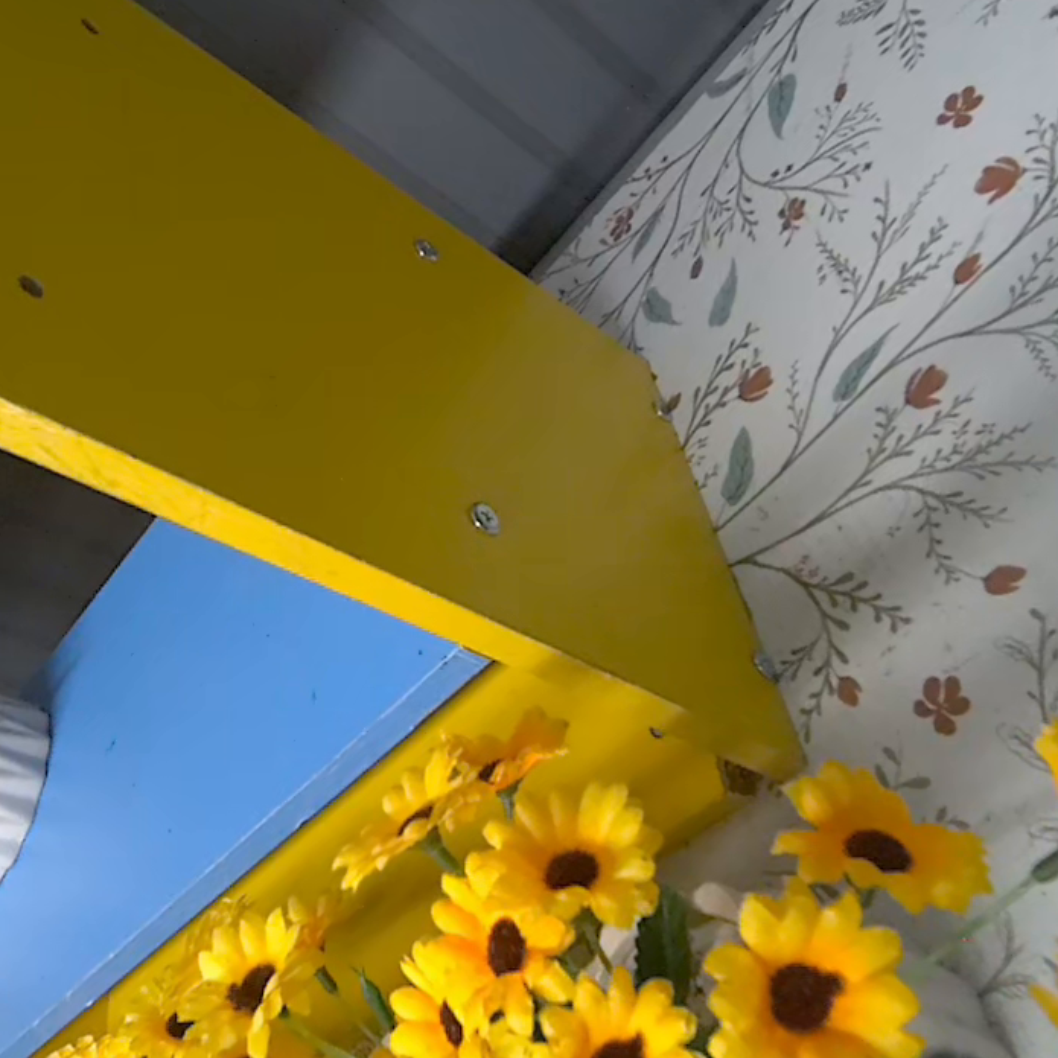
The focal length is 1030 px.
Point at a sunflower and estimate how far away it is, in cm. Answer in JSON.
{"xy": [810, 993], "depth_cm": 18.1}
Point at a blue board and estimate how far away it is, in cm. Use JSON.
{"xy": [232, 688], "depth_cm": 37.8}
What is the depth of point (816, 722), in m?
0.344
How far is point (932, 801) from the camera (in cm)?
30.4
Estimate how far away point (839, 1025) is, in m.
0.178
